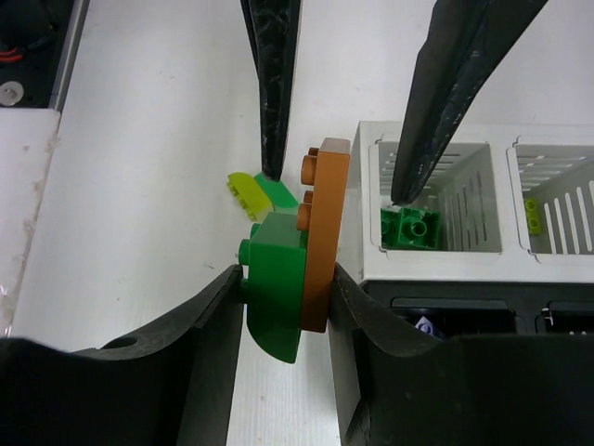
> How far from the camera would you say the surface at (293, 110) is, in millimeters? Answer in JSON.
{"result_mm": 396}
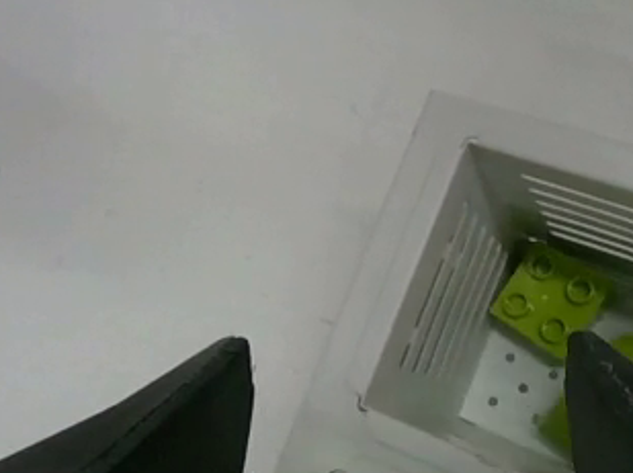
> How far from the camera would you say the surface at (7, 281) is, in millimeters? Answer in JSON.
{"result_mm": 430}
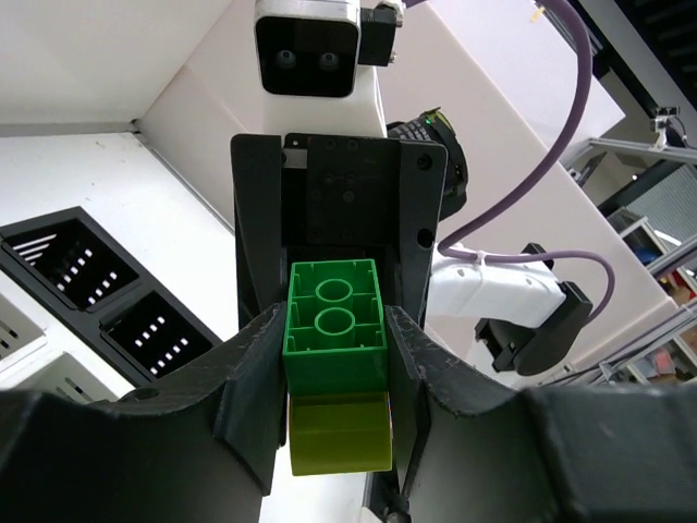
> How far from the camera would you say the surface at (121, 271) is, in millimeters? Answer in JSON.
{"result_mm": 388}
